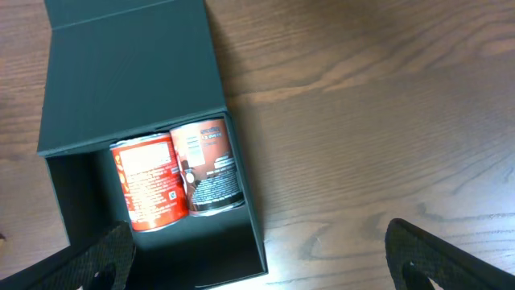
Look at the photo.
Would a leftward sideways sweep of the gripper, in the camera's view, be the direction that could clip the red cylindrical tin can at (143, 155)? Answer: yes
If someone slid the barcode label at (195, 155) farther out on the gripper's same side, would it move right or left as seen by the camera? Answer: left
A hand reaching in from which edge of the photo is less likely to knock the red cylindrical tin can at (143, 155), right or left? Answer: right
